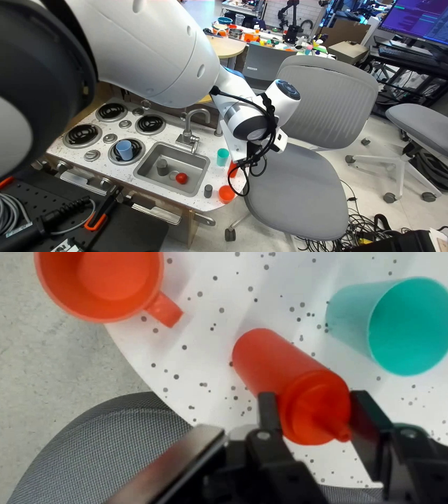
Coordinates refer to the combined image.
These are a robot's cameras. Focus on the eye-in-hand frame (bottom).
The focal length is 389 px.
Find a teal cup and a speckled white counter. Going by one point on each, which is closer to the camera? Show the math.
Teal cup: at (411, 326), depth ≈ 20.3 cm
Speckled white counter: at (209, 363), depth ≈ 24.4 cm
Comparison: 20.3 < 24.4
Closer: teal cup
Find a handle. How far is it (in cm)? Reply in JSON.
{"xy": [164, 311], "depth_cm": 20.1}
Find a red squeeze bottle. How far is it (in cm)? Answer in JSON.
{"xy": [279, 363], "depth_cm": 18.2}
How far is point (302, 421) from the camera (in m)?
0.163
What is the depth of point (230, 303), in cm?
23.6
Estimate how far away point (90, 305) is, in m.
0.199
